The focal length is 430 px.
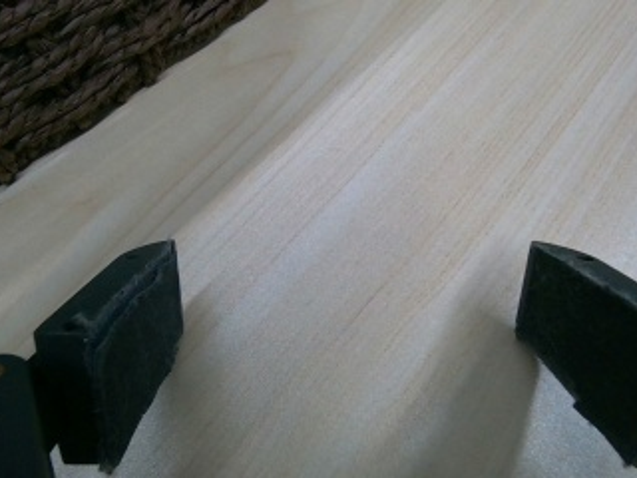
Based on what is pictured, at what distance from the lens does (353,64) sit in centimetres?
14.6

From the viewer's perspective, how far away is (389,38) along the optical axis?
0.501 feet

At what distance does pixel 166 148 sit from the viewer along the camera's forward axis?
0.128m

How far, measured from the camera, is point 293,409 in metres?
0.096

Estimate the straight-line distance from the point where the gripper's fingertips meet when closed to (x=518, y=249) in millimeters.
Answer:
45

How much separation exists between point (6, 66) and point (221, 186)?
0.193 ft

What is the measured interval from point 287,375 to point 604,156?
0.370ft

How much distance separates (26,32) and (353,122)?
89 mm

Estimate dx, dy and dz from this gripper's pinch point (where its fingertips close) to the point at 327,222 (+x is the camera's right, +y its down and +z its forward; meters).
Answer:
(-0.006, -0.012, 0.004)

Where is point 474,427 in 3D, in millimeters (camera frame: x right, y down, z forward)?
(34, 41, 95)

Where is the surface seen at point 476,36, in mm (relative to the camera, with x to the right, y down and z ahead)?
(56, -72, 154)

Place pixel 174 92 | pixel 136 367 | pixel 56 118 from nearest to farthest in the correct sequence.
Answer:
1. pixel 136 367
2. pixel 56 118
3. pixel 174 92

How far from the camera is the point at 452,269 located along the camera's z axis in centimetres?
11.2

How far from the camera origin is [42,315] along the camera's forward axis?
0.340 feet

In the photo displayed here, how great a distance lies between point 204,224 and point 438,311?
0.065 m

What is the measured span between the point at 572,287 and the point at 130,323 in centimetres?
7.5

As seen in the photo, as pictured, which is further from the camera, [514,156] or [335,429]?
[514,156]

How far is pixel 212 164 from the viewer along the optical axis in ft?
0.413

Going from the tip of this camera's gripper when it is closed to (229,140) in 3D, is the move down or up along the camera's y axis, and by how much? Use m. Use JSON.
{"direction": "up", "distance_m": 0.037}

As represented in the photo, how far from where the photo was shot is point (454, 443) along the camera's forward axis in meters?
0.093

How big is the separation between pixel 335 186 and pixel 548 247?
0.194 feet

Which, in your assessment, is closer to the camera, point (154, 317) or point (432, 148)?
point (154, 317)

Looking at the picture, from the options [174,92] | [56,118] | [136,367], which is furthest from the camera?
[174,92]

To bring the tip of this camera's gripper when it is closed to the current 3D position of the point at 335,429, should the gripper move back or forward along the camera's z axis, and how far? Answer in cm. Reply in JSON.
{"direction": "back", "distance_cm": 2.0}

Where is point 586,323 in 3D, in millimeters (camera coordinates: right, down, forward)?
(44, 14, 72)

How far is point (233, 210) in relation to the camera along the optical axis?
11.9 cm

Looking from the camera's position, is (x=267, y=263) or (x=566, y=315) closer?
(x=566, y=315)
